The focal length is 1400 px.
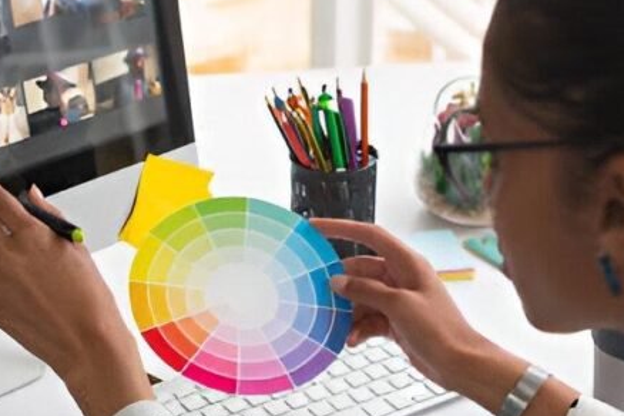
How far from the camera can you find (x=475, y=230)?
1433 millimetres

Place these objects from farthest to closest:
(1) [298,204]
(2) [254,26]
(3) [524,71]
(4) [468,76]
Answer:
1. (2) [254,26]
2. (4) [468,76]
3. (1) [298,204]
4. (3) [524,71]

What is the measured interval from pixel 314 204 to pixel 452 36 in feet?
4.49

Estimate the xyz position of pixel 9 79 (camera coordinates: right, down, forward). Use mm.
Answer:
(-235, -100, 1085)

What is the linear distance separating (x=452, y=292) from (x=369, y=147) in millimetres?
177

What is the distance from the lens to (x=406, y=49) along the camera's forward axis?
4051mm

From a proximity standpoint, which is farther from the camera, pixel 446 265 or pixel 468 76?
pixel 468 76

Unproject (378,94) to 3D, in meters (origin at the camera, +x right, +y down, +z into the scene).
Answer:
(0.08, -0.14, 1.71)

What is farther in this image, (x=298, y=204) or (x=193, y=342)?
(x=298, y=204)

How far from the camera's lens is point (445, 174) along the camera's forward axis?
141 cm

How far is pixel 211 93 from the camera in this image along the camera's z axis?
5.65 feet

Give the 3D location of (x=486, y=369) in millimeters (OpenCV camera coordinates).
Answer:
(130, 120, 1038)

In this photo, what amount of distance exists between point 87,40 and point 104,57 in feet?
0.07

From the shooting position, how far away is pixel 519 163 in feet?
2.37

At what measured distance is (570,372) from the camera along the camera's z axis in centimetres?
121

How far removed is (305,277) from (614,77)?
450mm

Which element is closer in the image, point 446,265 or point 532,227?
point 532,227

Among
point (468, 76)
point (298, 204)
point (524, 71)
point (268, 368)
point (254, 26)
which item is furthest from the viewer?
point (254, 26)

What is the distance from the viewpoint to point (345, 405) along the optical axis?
112 cm

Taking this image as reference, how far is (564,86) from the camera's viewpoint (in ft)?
2.23

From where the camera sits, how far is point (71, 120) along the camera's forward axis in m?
1.13

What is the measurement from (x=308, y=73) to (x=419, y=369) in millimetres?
757

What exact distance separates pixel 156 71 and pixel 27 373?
276mm
